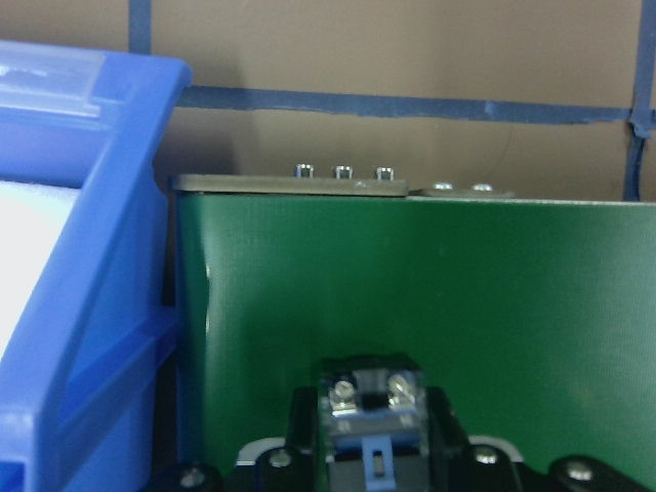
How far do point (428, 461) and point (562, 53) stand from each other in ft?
0.664

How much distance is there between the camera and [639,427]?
181mm

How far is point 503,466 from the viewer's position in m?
0.112

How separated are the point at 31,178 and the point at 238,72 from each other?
3.93 inches

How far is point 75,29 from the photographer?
8.47 inches

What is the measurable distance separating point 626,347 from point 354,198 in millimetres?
118

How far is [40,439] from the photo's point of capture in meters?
0.098

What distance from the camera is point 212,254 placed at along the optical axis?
0.158 m

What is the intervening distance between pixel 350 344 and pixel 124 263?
0.266 feet

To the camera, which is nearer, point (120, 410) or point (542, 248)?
point (120, 410)

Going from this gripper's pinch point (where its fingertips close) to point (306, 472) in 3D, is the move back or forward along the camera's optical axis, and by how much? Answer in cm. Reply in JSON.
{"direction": "back", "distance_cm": 4.4}

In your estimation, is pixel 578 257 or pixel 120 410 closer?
pixel 120 410

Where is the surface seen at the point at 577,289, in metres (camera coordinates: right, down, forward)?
(0.090, 0.015, 0.174)

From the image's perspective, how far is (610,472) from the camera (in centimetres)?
10.6

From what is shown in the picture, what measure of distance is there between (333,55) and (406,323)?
133 mm

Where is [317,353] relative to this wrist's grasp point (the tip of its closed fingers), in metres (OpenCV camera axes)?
(-0.017, -0.021, 0.005)

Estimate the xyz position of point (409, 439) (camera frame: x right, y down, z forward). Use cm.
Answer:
(2.4, 5.8, 14.5)

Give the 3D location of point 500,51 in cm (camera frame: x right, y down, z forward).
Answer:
(8.3, -9.5, 23.1)

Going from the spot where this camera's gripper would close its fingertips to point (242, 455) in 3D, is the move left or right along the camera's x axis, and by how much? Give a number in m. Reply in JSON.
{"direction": "left", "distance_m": 0.036}

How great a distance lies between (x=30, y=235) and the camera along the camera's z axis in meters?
0.196

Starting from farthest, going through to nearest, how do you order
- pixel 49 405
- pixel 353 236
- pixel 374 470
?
pixel 353 236 → pixel 374 470 → pixel 49 405

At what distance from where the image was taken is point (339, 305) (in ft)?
0.539

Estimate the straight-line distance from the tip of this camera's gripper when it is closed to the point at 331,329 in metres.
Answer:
0.032

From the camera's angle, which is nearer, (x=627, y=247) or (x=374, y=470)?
(x=374, y=470)

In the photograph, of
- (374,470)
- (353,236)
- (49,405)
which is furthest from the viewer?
(353,236)

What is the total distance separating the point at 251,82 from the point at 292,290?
113mm

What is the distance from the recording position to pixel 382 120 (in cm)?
23.0
